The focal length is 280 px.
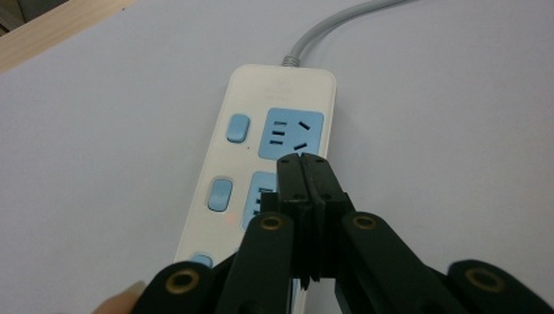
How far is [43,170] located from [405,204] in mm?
265

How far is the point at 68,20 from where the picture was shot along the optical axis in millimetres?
325

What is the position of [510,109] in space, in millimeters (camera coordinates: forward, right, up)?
(186, 154, 32)

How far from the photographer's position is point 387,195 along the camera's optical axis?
0.17m

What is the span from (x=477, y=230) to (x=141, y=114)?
0.24m

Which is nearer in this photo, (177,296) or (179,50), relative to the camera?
(177,296)

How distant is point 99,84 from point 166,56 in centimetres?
6.3

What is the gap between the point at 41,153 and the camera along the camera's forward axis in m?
0.23

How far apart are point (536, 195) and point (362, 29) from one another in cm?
16.4

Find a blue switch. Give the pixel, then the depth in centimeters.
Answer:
[221,194], 15.9 centimeters

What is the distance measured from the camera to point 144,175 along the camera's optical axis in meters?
0.20

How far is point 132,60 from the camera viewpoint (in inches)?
9.95

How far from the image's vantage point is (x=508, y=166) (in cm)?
17.2

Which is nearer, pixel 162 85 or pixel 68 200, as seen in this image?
pixel 68 200

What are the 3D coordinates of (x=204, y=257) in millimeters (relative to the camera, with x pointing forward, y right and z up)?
(146, -37, -51)

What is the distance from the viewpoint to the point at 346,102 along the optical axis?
20.4cm

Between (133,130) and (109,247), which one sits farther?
(133,130)

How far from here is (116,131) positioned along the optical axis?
22.4cm
